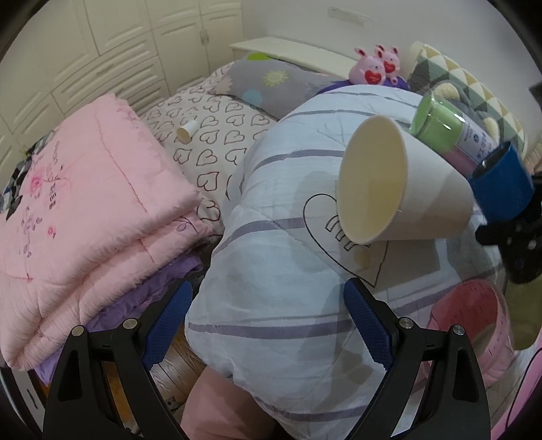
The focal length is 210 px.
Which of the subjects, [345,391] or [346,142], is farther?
[346,142]

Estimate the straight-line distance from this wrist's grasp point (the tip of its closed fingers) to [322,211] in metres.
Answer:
0.06

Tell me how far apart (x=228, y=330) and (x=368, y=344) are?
9.1 centimetres

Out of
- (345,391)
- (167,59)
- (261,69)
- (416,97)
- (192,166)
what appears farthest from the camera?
(167,59)

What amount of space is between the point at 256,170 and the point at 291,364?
14.3 cm

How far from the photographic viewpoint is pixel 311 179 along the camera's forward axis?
0.15 metres

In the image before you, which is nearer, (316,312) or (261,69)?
(316,312)

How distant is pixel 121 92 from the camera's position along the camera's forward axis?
0.99 meters

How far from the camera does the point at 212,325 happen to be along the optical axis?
0.15 m

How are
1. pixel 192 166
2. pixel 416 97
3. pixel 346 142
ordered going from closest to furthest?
pixel 346 142, pixel 416 97, pixel 192 166

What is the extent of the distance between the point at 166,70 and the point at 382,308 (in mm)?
1750

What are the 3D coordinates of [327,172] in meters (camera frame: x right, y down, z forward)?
(0.046, -0.038, 0.151)

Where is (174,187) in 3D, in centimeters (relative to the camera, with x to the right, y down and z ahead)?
(-21.4, -8.2, 45.2)

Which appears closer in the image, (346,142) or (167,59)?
(346,142)

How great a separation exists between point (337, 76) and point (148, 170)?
890 mm

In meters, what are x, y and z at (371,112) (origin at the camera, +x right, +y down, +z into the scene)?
(0.125, -0.131, 0.200)

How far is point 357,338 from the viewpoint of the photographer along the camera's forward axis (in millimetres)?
100

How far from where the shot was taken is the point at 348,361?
93mm

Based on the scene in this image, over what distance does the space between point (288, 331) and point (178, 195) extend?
420 millimetres

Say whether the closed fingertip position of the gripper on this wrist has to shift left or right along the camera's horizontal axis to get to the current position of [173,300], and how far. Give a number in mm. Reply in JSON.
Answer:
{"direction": "left", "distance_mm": 44}

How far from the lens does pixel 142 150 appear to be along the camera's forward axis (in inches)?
19.26

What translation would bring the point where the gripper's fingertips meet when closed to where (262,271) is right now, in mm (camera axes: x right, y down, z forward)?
(-2, -5, -6)

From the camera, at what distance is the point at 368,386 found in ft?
0.27

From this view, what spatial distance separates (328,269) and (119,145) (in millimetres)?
648

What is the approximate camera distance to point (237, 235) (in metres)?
0.14

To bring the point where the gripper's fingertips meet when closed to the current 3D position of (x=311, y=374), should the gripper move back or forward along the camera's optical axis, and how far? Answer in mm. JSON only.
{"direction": "back", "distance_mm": 38}

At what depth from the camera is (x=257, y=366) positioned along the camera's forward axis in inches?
4.13
